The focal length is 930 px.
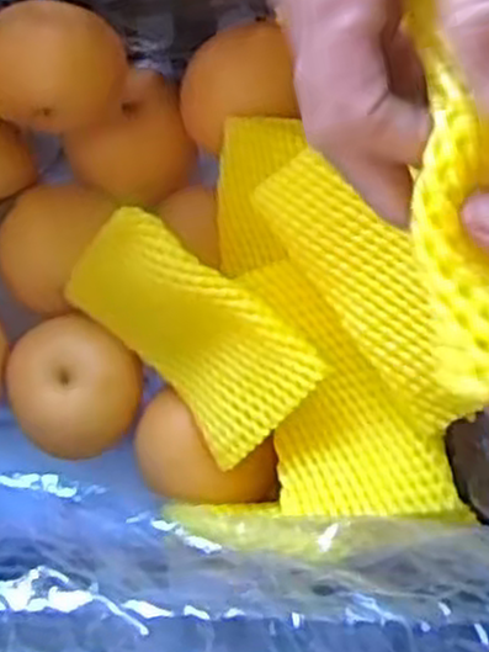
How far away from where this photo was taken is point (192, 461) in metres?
0.545

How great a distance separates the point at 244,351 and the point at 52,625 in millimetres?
210

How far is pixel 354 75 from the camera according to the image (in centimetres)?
25.7

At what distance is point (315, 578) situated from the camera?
0.373 metres

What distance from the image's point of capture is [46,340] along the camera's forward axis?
546 mm

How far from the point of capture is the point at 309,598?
0.349 meters

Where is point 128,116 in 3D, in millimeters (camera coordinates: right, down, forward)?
(-71, -129, 560)

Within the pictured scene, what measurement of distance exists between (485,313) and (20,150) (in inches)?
14.65

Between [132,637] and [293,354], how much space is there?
198 mm

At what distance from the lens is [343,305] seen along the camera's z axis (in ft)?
1.572

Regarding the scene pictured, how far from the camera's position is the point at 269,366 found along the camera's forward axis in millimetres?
495

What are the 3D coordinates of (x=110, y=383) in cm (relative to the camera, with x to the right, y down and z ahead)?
(-7.9, 3.3, 54.2)

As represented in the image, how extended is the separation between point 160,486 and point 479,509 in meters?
0.172

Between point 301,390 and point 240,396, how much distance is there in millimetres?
36

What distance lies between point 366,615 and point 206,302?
203 mm

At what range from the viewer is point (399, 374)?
0.470m

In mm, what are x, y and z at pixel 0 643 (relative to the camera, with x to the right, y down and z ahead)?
(-84, 108, 322)

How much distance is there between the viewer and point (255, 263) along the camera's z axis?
520 mm
